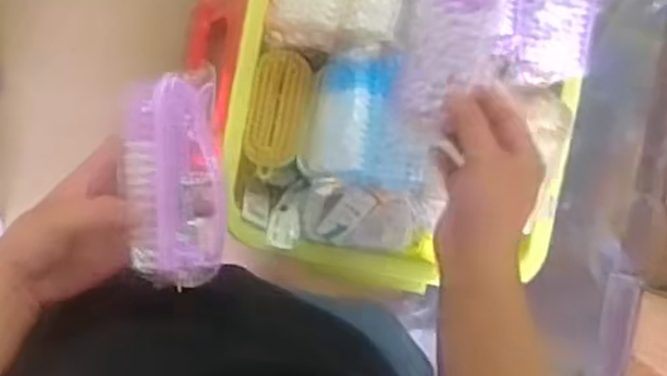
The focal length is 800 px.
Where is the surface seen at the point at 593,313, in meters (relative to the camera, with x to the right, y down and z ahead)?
(0.291, 0.145, 1.000)

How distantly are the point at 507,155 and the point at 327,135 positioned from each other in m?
0.206

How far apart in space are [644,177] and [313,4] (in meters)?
0.427

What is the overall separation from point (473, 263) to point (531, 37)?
0.324 metres

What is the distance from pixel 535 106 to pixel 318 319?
1.077 ft

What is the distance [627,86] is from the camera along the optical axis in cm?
100.5

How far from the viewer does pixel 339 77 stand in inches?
31.24

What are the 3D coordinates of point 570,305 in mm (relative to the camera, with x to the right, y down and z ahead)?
(279, 143, 1045)

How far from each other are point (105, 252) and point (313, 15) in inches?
13.58

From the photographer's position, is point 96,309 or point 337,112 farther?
point 337,112

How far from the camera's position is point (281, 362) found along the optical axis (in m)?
0.560

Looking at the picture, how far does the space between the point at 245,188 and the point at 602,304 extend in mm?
434

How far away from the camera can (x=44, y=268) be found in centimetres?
53.4

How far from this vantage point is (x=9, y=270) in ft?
1.710

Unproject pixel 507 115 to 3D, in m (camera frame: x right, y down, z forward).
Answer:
(0.127, -0.055, 0.641)

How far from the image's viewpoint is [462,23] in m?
0.647

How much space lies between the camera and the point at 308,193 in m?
0.849

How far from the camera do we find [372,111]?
0.789 metres

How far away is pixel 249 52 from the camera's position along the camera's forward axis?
839 mm
